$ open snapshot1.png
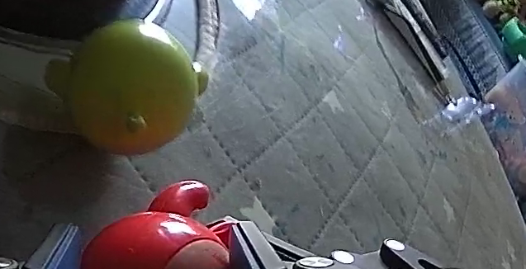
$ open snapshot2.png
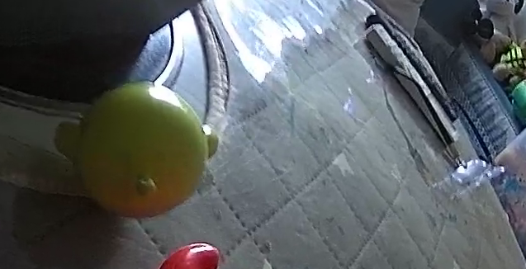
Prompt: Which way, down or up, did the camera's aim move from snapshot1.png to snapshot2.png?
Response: up

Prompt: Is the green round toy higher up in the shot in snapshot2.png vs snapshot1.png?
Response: no

